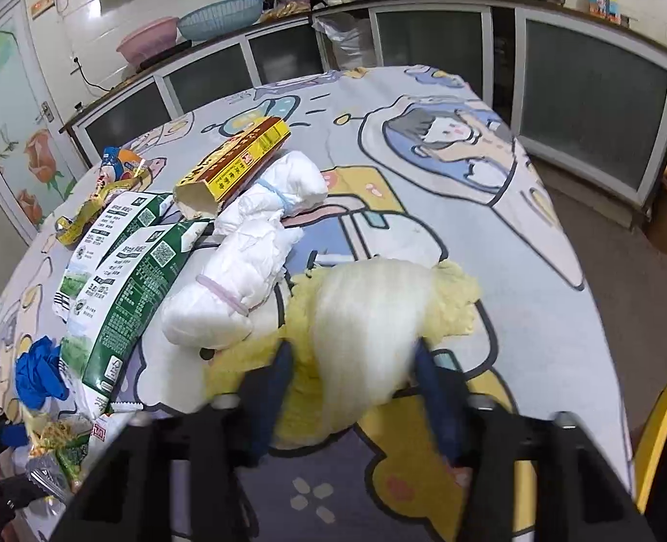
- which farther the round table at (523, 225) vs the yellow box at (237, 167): the yellow box
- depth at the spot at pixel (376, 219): 190 mm
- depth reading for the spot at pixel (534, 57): 636 mm
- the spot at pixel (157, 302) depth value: 180 mm
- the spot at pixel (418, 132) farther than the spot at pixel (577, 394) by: 166 mm
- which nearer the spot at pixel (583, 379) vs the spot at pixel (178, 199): the spot at pixel (583, 379)
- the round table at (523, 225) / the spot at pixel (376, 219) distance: 98 mm
